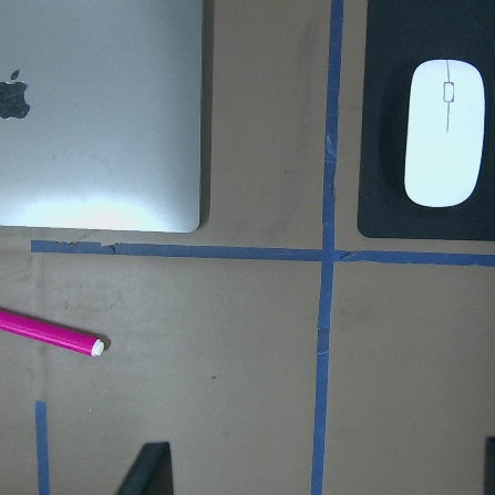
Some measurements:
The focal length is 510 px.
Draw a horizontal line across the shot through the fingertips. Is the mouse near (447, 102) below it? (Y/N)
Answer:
N
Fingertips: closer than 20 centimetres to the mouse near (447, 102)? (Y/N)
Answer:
N
